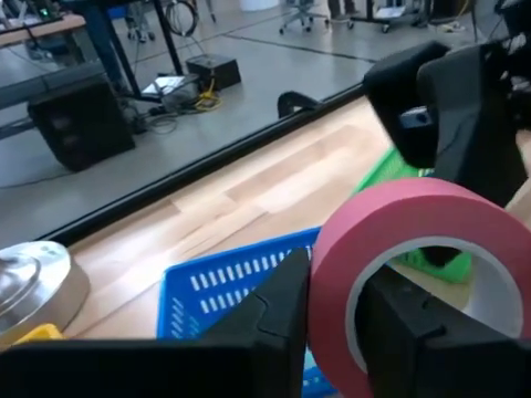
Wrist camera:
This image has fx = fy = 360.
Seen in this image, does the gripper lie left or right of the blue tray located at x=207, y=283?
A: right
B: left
A

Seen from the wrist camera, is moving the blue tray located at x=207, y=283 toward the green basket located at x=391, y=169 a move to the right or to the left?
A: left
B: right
B

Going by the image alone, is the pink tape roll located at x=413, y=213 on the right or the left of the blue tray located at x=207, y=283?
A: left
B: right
B

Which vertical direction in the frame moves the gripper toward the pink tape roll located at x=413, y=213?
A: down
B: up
B

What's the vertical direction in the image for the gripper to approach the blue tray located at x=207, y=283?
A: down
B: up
A

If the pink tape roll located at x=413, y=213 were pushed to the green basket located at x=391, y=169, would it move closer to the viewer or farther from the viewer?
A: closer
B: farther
B

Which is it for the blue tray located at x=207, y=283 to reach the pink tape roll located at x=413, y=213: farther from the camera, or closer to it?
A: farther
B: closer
B

